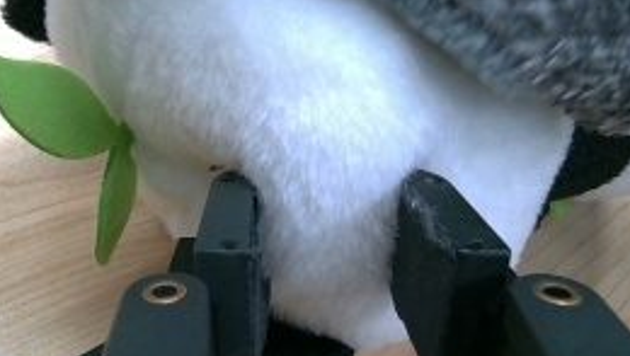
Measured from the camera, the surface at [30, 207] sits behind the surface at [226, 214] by 0.07 meters.
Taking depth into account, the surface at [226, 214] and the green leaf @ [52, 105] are 0.05 meters apart.
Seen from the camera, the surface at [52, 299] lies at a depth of 0.14 meters.
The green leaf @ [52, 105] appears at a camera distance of 0.11 meters.
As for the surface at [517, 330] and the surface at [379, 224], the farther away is the surface at [379, 224].
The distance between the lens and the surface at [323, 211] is 0.11 meters.
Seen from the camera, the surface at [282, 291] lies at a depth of 0.11 meters.
